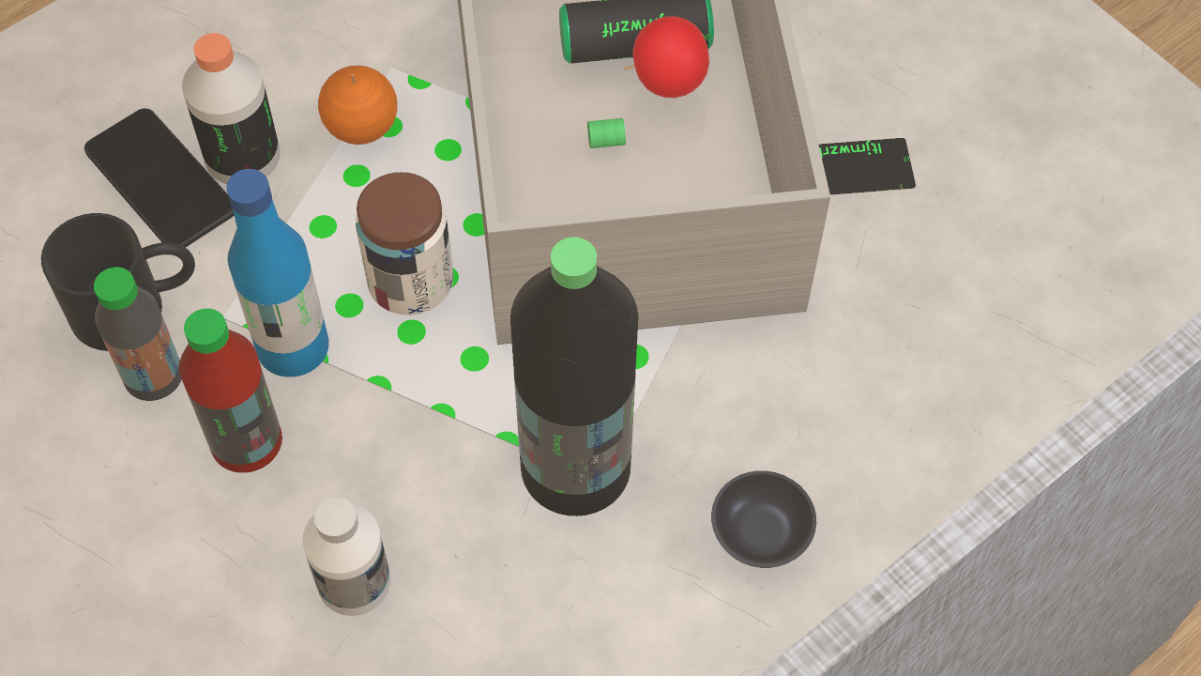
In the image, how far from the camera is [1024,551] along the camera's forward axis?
1.02 meters

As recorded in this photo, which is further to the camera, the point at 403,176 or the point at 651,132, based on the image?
the point at 651,132

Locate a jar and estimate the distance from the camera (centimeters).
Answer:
(404,243), 141.6 centimeters

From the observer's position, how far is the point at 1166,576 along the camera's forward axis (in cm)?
168.6

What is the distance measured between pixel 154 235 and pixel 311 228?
134 mm

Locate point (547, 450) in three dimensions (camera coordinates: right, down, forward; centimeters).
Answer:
(-3.9, 8.2, 133.1)

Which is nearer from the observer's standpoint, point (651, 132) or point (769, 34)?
point (769, 34)

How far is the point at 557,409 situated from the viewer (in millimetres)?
1268

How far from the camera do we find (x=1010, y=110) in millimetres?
1623

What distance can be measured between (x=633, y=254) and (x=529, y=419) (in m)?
0.17

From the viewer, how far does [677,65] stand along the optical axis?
154.7cm

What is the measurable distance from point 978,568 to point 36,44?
3.514ft

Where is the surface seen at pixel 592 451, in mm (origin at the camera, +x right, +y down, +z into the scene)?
(-6, 83, 1326)

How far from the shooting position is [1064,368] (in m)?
1.49

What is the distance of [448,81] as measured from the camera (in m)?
1.64

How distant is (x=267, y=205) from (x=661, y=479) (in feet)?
1.25

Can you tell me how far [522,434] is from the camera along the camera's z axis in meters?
1.35
